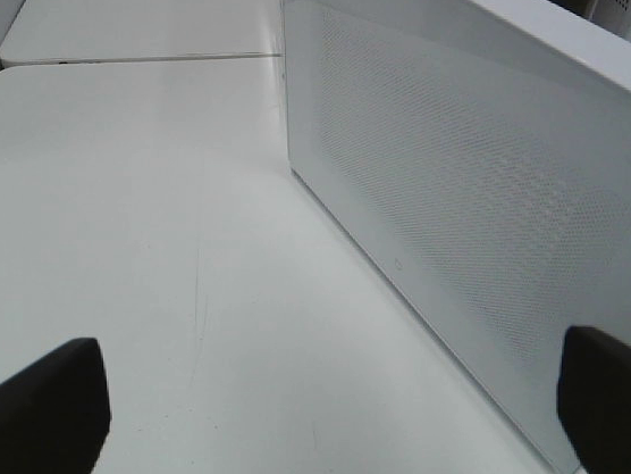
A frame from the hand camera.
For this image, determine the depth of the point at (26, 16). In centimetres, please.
approx. 71.8 cm

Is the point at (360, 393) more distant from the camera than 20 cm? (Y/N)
Y

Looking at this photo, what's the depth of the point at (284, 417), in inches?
approx. 14.6 in

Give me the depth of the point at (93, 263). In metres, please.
approx. 0.455 m

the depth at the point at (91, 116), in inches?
approx. 22.8 in

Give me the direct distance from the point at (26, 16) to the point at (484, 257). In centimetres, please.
approx. 68.0 cm

